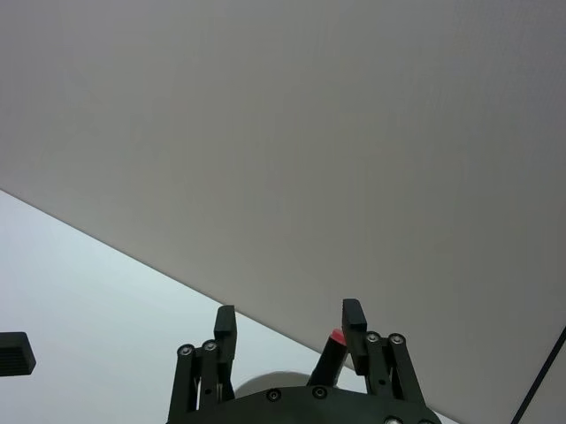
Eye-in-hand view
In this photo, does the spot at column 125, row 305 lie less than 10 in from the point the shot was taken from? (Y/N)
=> N.
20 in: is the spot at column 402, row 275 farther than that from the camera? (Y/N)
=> N.
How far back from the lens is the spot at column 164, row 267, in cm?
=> 50 cm.
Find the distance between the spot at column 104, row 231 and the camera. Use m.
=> 0.55 m.
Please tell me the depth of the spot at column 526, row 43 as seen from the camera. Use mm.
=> 229 mm.
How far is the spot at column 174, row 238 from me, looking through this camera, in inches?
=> 19 in.
